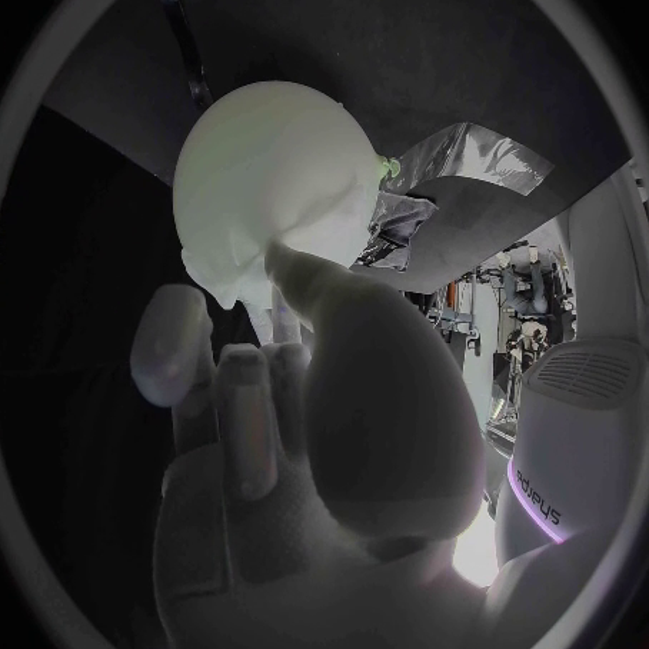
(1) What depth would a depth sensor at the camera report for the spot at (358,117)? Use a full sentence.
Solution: As far as I can tell, the spot at (358,117) is 14 cm from the camera.
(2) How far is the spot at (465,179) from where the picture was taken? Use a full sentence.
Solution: In this image, the depth of the spot at (465,179) is roughly 17 cm.
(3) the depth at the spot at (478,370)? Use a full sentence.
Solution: The distance from the camera to the spot at (478,370) is 232 cm.
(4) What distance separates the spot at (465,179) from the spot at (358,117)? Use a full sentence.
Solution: A straight line from the spot at (465,179) to the spot at (358,117) would be 15 cm long.
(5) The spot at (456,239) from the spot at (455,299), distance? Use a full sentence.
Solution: A string stretched from the spot at (456,239) to the spot at (455,299) would measure 149 cm.
